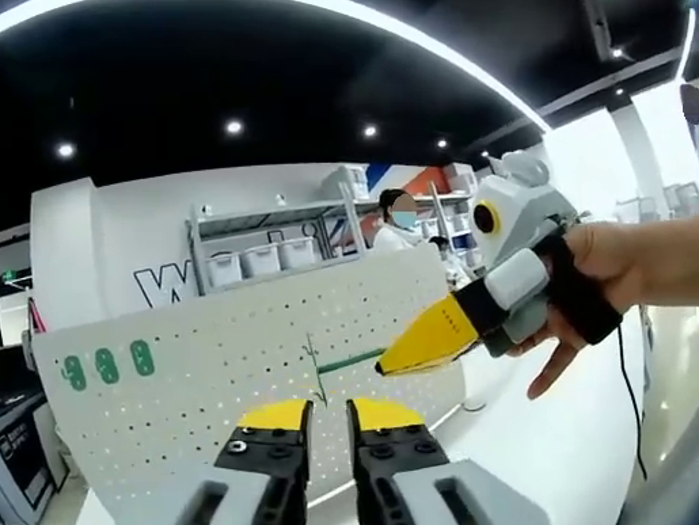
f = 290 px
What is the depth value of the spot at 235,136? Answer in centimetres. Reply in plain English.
The spot at 235,136 sits 267.1 centimetres from the camera.
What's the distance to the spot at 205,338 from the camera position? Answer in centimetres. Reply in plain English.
The z-distance from the camera to the spot at 205,338 is 31.4 centimetres.
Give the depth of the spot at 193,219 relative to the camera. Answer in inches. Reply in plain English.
From where the picture was taken, the spot at 193,219 is about 76.0 inches away.
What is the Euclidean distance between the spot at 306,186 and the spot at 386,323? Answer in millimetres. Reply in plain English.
The vector from the spot at 306,186 to the spot at 386,323 has a length of 3097 millimetres.
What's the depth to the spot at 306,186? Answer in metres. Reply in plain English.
In this image, the depth of the spot at 306,186 is roughly 3.339 metres.
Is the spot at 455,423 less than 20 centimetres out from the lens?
no
